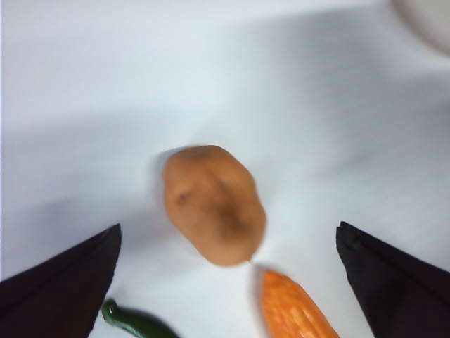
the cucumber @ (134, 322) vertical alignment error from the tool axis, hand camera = Down by 4.3 inches
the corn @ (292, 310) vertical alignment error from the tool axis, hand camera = Down by 3.9 inches
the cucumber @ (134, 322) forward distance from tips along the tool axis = 2.4 inches
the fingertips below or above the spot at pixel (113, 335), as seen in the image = Above
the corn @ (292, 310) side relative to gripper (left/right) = Right
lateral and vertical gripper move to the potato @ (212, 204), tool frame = Left by 0.5 inches, down by 1.0 inches
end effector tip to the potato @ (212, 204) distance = 3.2 inches
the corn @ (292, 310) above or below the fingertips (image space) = Below
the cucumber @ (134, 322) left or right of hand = Left
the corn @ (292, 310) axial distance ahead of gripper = 2.4 inches
